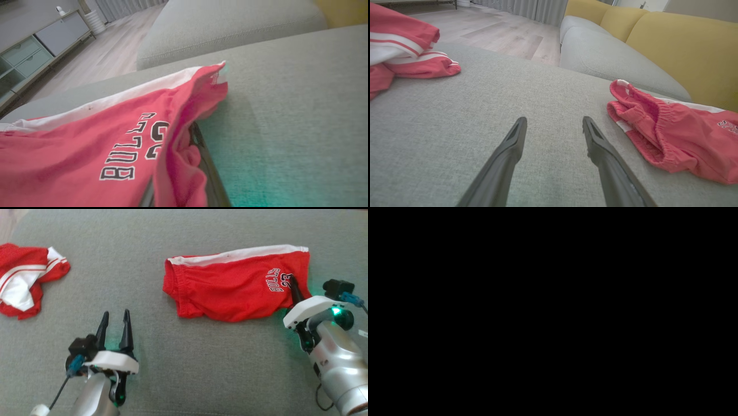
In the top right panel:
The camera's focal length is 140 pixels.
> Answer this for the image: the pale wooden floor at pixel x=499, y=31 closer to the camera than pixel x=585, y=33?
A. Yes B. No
B.
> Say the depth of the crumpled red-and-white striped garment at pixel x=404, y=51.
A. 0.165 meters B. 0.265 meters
A.
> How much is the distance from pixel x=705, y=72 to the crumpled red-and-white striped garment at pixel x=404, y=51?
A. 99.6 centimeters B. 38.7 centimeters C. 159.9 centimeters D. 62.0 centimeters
A.
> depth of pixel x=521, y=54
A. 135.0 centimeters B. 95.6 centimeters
A.
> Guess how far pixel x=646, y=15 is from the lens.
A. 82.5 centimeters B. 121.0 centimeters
B.
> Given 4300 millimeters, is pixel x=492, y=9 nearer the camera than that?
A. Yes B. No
A.
